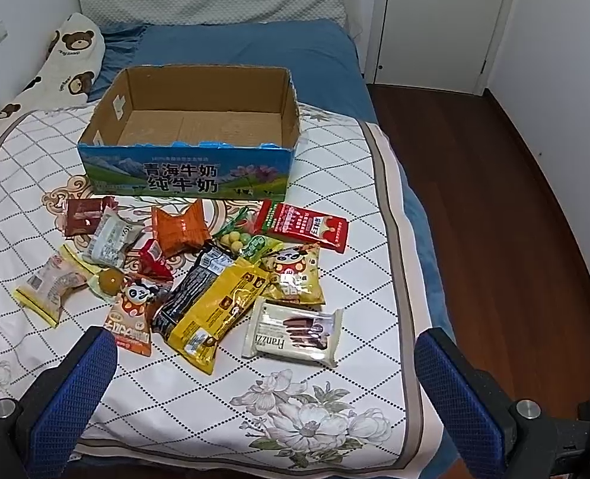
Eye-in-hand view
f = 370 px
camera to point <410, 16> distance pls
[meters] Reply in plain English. Point <410, 16> sits 1.83 m from the camera.
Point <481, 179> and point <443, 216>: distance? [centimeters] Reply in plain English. As the crow flies, point <481, 179> to point <443, 216> is 41 cm.
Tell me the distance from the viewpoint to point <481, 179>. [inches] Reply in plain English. Point <481, 179> is at a depth of 69 in.
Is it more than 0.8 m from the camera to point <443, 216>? Yep
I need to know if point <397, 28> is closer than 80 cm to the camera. Nope
